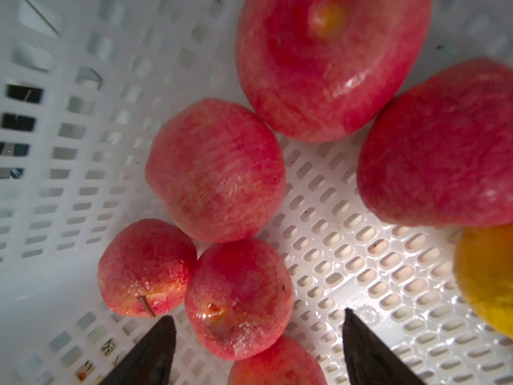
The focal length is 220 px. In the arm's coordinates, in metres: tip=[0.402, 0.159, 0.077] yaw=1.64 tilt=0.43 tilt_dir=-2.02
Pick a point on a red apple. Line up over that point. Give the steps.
Red apple: pixel (325, 56)
Spot straight below the gripper: (255, 318)
Error right in the image ~ 0.024 m
Error up in the image ~ 0.095 m
Image right, in the arm's axes = (cos(yaw), sin(yaw)) = (cos(1.64), sin(1.64)) = (-0.069, 0.998)
Image up, in the arm's axes = (-sin(yaw), cos(yaw)) = (-0.998, -0.069)
Move = error right * image right + error up * image up = 0.024 * (-0.069, 0.998) + 0.095 * (-0.998, -0.069) = (-0.096, 0.017) m
Target = tip + move = (0.402, 0.159) + (-0.096, 0.017) = (0.306, 0.176) m
Distance to move = sqrt((-0.096)**2 + 0.017**2) = 0.097 m
Lined up before the move (within 0.02 m)? 0.097 >= 0.02, so no
